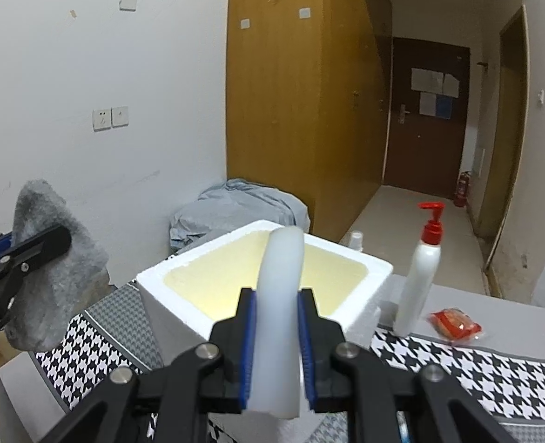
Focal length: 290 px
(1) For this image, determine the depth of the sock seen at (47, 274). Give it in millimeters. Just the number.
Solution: 130
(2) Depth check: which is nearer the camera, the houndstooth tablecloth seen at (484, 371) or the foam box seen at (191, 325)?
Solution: foam box
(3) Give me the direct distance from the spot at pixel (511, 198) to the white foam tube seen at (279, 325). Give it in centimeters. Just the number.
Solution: 216.3
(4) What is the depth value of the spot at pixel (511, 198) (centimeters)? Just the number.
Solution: 147.2
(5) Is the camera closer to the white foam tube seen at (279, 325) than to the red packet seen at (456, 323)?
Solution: yes
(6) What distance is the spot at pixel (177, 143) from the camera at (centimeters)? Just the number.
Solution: 133.8
